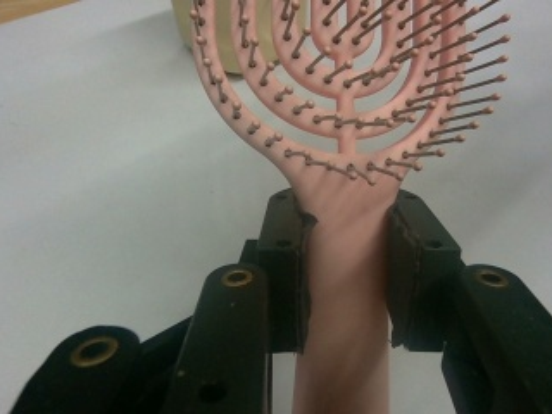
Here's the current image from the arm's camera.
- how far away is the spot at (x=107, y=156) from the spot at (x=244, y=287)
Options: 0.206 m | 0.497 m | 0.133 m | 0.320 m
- 0.206 m
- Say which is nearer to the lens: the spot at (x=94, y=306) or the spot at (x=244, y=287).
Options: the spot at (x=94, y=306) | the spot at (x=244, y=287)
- the spot at (x=244, y=287)
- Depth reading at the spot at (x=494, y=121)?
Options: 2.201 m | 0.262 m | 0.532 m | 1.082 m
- 0.262 m
